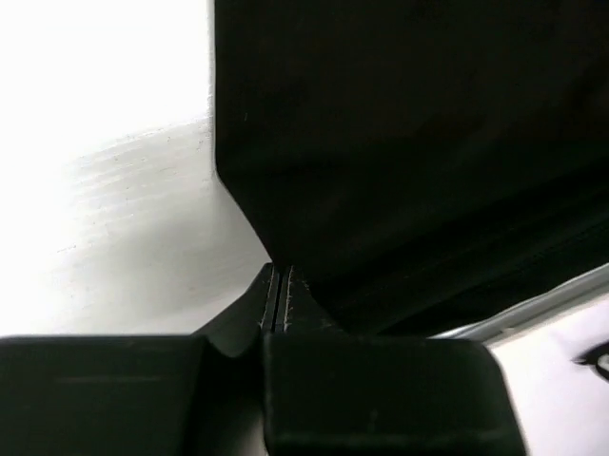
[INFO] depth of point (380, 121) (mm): 192
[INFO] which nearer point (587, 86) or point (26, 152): point (26, 152)
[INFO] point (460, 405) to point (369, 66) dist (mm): 175
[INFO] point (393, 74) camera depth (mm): 183
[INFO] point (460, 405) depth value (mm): 30
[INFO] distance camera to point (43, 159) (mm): 154
